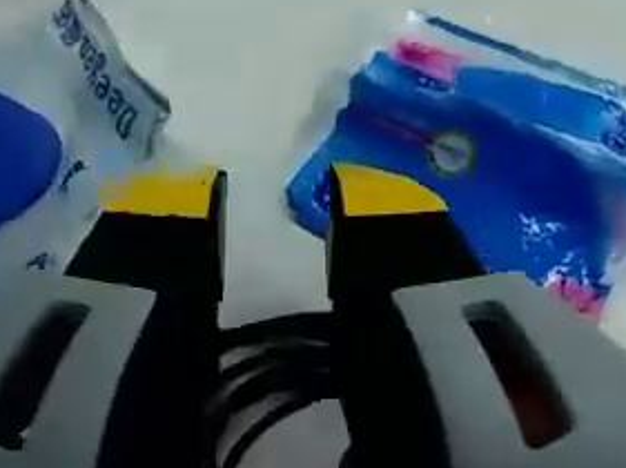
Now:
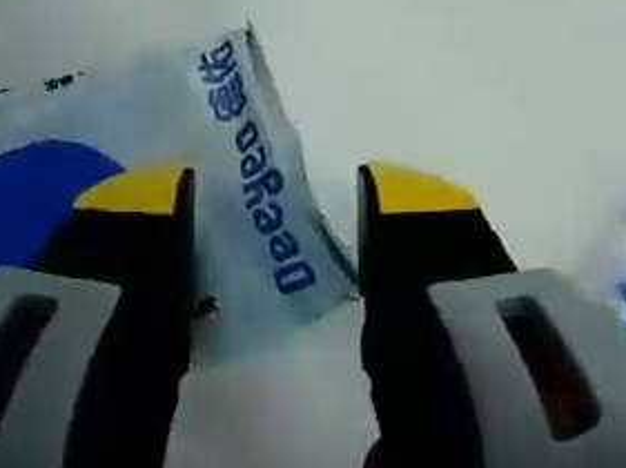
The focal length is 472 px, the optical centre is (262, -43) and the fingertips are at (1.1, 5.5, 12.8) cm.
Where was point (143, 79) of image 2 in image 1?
[16, 37]
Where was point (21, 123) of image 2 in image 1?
out of view
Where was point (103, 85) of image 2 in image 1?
out of view
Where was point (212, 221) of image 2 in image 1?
[74, 113]
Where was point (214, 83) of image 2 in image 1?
[63, 27]
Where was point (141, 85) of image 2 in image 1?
[15, 42]
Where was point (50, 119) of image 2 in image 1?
out of view
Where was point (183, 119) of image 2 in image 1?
[45, 53]
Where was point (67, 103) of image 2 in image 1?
out of view
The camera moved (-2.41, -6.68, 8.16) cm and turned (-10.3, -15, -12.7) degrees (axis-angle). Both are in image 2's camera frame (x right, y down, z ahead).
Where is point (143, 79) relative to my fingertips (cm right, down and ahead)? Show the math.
In image 1: (16, 37)
Lens distortion: noticeable, but triangulation still works here
Corrected for the turn = (16, 37) rotated by (10.3, 15, 12.7) degrees = (156, -89)
Parallax in y = -89 − 79 = -168 px
Pixels from centre = -89 − (-43) = -46 px
Depth = (focal length × move down − pixels from centre × move ahead) / parallax = (472 × (-6.68) − (-46) × 8.16) / (-168) = (-3152.96 − (-375.36)) / (-168) = -2777.6 / (-168) = 16.5 cm
Right of the camera ≈ -4.3 cm
Down from the camera ≈ 4.4 cm
From the fingertips = (right, down, depth) − fingertips = (-4.3, 4.4, 16.5) − (1.1, 5.5, 12.8) = (-5.4, -1.1, 3.7) cm
Is that point where the fingertips would close? no
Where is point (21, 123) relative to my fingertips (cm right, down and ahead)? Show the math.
In image 1: out of view, so can't triangulate
Depth by eye ≈ 16.3 cm
Right of the camera ≈ -9.7 cm
Down from the camera ≈ 6.7 cm
From the fingertips = (right, down, depth) − fingertips = (-9.7, 6.7, 16.3) − (1.1, 5.5, 12.8) = (-10.8, 1.2, 3.5) cm
Is that point where the fingertips would close? no
